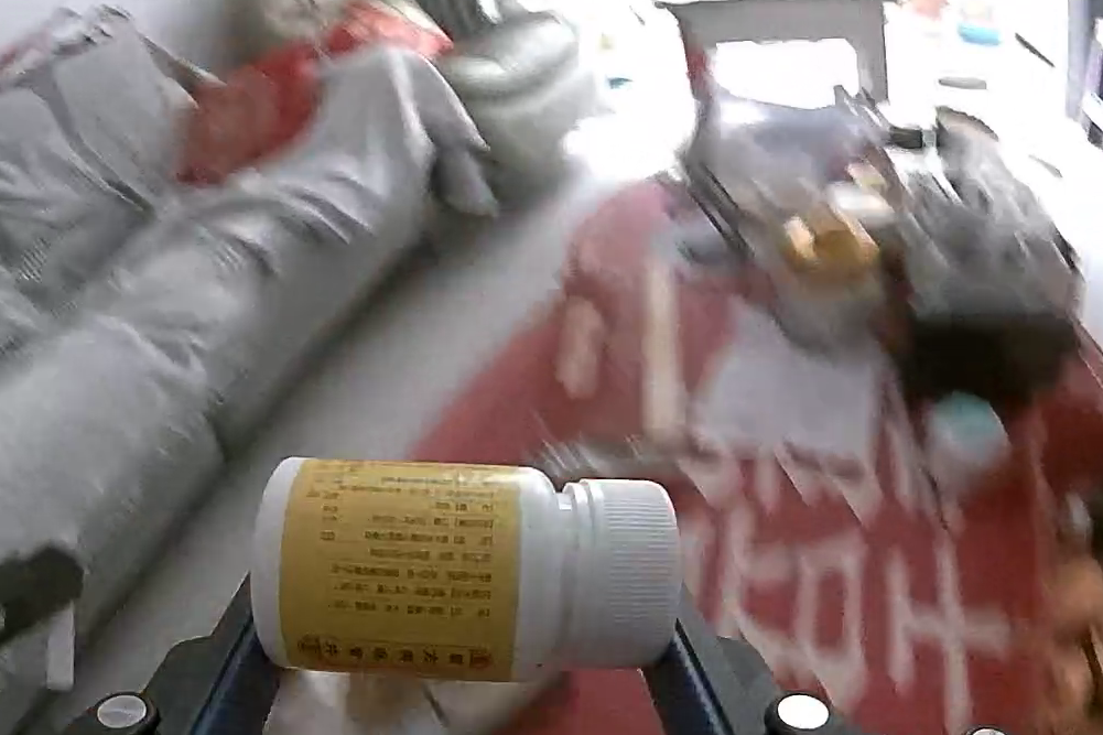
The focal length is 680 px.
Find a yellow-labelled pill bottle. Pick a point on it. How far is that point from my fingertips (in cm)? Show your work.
Where the fingertips would meet: pixel (469, 590), depth ≈ 12.9 cm
Yellow-labelled pill bottle: pixel (434, 571), depth ≈ 9.0 cm
Ahead = object depth − fingertip depth = 9.0 − 12.9 = -3.9 cm
Right of the fingertips ≈ -0.5 cm
Down from the fingertips ≈ -1.4 cm
Distance = √(ahead² + right² + down²) = √((-3.9)² + (-0.5)² + (-1.4)²) = 4.2 cm
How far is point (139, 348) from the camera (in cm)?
103.0
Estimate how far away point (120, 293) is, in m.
1.130
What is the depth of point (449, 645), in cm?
8.9
